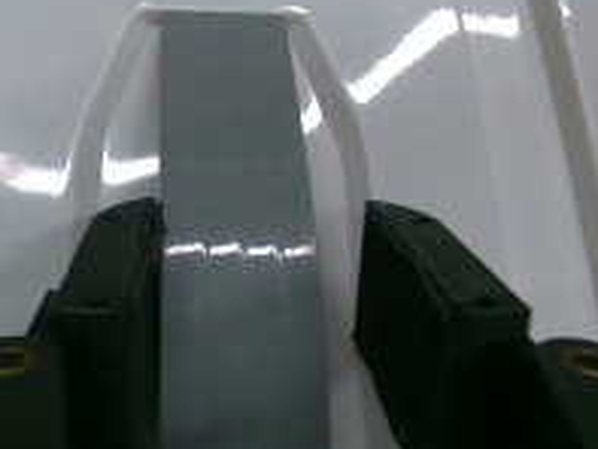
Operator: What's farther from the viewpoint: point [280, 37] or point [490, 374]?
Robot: Point [280, 37]
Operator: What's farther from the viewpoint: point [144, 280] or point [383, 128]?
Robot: Point [383, 128]
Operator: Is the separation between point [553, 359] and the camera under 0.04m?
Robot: No
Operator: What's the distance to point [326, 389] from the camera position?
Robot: About 0.089m
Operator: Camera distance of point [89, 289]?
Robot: About 0.075m
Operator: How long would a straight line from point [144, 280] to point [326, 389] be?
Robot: About 0.029m
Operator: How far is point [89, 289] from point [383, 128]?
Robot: About 0.084m
